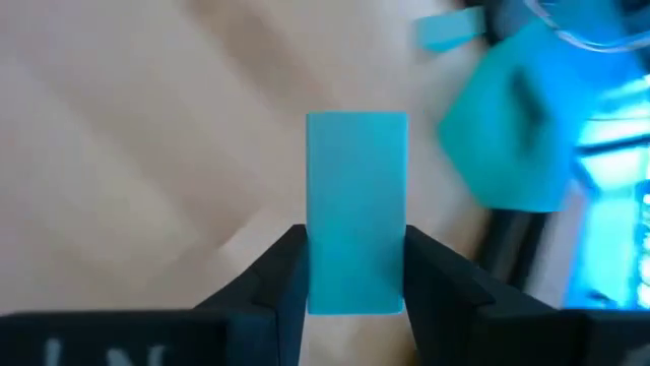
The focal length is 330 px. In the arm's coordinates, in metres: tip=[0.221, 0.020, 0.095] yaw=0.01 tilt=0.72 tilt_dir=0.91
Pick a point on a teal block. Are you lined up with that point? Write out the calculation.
Teal block: pixel (354, 207)
Going straight down, the gripper lands at: (353, 239)
Offset right in the image ≈ -0.009 m
Offset up in the image ≈ 0.009 m
Image right, in the arm's axes = (cos(yaw), sin(yaw)) = (cos(0.01), sin(0.01)) = (1.000, 0.010)
Image up, in the arm's axes = (-sin(yaw), cos(yaw)) = (-0.010, 1.000)
Move = offset right * image right + offset up * image up = -0.009 * (1.000, 0.010) + 0.009 * (-0.010, 1.000) = (-0.009, 0.009) m
Goal = tip + move = (0.221, 0.020) + (-0.009, 0.009) = (0.212, 0.029) m
Length of the move = sqrt((-0.009)^2 + 0.009^2) = 0.013 m
Lined up (within 0.02 m)? 0.013 < 0.02, so yes
